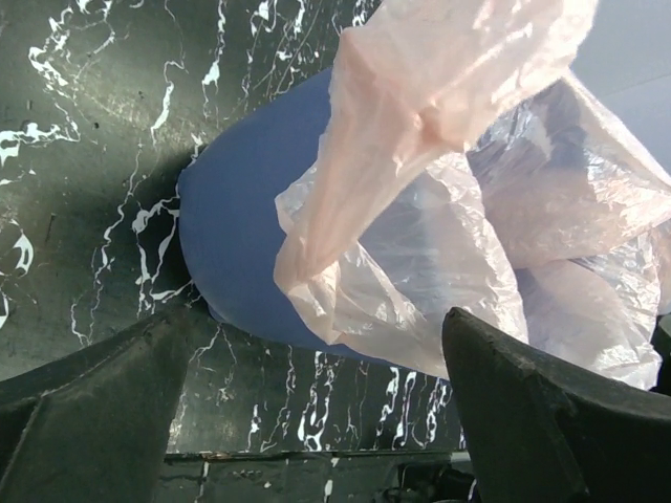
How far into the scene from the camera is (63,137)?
1.101ft

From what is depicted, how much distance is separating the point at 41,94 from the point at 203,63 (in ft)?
0.49

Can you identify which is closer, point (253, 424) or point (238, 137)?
point (238, 137)

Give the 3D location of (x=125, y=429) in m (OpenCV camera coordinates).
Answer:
(-0.046, 0.039, 0.096)

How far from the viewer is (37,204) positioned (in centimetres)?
32.0

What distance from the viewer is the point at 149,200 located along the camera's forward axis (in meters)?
0.38

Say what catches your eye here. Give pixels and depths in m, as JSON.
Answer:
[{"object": "bin", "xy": [232, 241], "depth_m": 0.318}]

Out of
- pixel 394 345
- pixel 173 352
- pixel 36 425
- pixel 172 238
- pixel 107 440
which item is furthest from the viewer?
pixel 172 238

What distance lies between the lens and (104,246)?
1.155ft

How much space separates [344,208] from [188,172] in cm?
28.2

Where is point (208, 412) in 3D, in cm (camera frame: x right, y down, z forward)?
(-11.6, 14.7, 40.7)

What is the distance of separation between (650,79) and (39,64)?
1.03 m

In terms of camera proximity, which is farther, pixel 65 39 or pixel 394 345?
pixel 65 39

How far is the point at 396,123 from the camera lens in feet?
0.42

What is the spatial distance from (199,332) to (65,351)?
0.364ft

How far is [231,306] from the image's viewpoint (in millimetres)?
351

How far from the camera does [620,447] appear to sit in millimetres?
61

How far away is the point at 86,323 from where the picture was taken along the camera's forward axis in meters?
0.34
